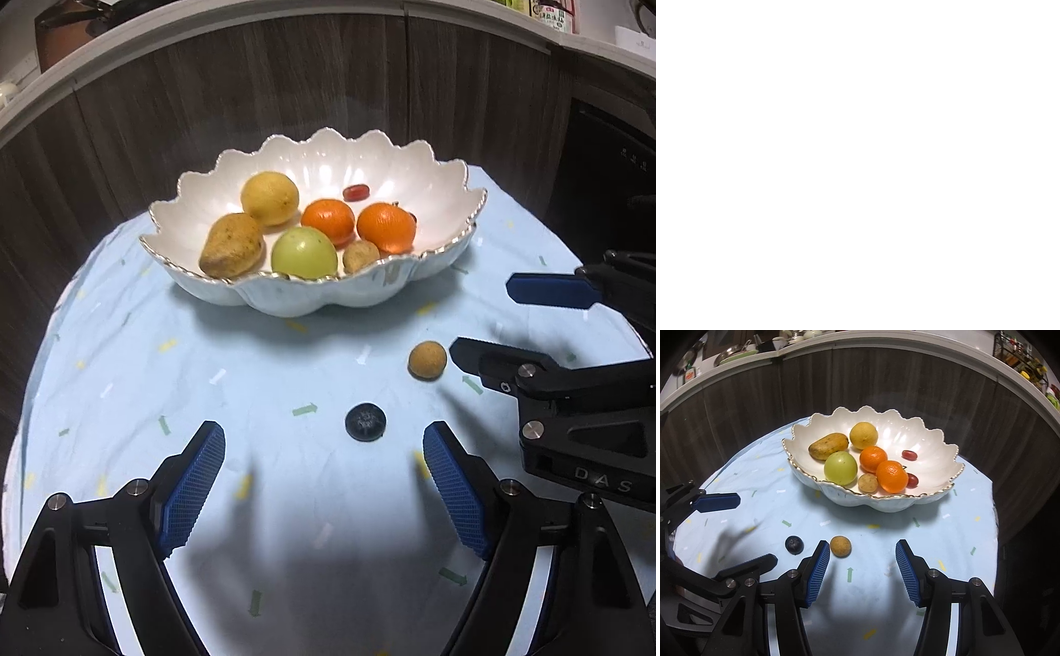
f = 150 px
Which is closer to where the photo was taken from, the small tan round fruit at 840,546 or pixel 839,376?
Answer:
the small tan round fruit at 840,546
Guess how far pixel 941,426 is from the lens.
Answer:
16.4in
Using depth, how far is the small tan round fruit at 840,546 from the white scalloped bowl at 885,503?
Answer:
2.4in
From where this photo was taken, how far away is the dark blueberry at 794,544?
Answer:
6.0in
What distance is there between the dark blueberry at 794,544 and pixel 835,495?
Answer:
2.8in
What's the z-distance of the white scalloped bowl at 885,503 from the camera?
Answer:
5.5in
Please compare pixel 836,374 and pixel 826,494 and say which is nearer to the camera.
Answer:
pixel 826,494
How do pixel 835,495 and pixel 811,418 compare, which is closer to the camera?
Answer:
pixel 835,495
